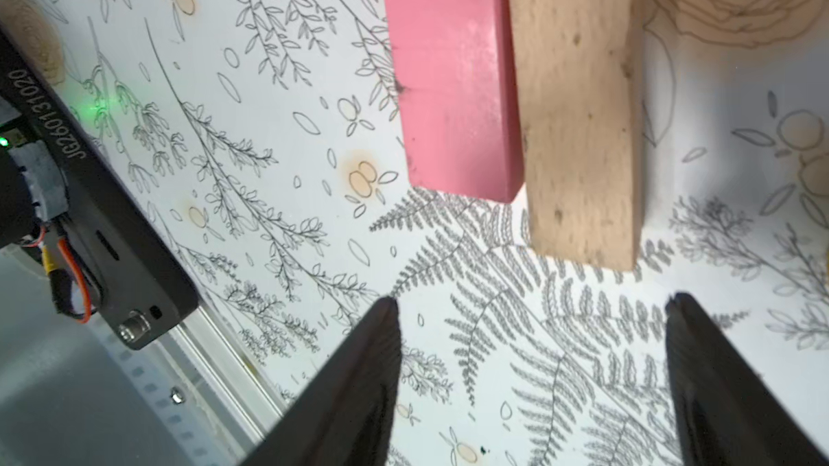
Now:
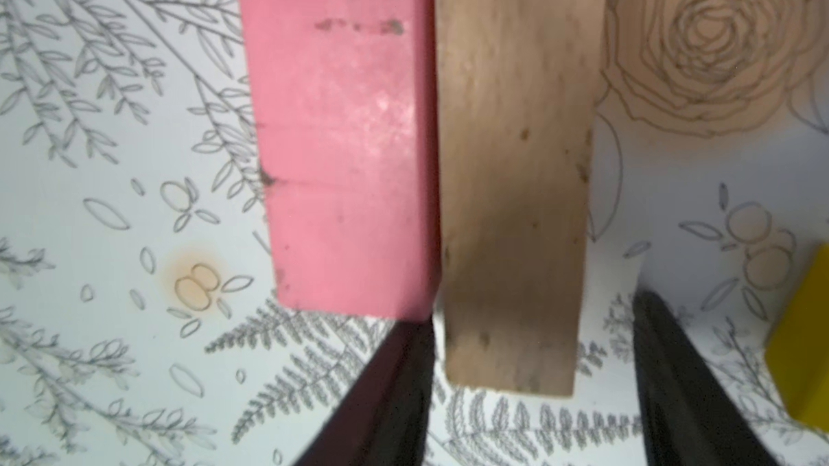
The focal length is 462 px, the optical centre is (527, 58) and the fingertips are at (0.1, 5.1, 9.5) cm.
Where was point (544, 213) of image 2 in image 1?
[597, 105]
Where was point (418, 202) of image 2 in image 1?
[500, 103]
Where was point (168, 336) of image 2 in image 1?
[346, 217]
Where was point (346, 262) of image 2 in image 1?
[452, 151]
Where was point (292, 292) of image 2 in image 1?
[417, 173]
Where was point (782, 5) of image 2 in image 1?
out of view
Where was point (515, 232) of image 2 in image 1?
[576, 122]
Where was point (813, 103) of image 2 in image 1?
out of view
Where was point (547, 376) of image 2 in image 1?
[609, 249]
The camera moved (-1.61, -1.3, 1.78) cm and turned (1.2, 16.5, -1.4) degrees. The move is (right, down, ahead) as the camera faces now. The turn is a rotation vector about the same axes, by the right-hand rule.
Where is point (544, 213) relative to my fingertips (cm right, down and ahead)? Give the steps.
Match in image 1: (597, 105)
Lens distortion: small
Without the rotation = (597, 105) rotated by (-1.2, -16.5, 1.4) degrees = (462, 115)
Disparity in y = 115 − 213 = -98 px
Pixels from centre = 115 − 58 = 57 px
Depth = (focal length × move down − pixels from centre × move ahead) ÷ disparity = (462 × (-1.3) − 57 × 1.78) ÷ (-98) = (-600.6 − 101.46) ÷ (-98) = -702.06 ÷ (-98) = 7.2 cm
Right of the camera ≈ 0.3 cm
Down from the camera ≈ 2.2 cm
From the fingertips = (right, down, depth) − fingertips = (0.3, 2.2, 7.2) − (0.1, 5.1, 9.5) = (0.2, -2.9, -2.3) cm
Between the fingers? no
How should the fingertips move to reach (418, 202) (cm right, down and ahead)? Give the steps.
Match in image 1: (500, 103)
Lens distortion: small
Without the rotation = (500, 103) rotated by (-1.2, -16.5, 1.4) degrees = (359, 114)
Disparity in y = 114 − 202 = -88 px
Pixels from centre = 114 − 58 = 56 px
Depth = (focal length × move down − pixels from centre × move ahead) ÷ disparity = (462 × (-1.3) − 56 × 1.78) ÷ (-88) = (-600.6 − 99.68) ÷ (-88) = -700.28 ÷ (-88) = 8.0 cm
Right of the camera ≈ -1.9 cm
Down from the camera ≈ 2.3 cm
From the fingertips = (right, down, depth) − fingertips = (-1.9, 2.3, 8.0) − (0.1, 5.1, 9.5) = (-2.0, -2.8, -1.5) cm
Between the fingers? no
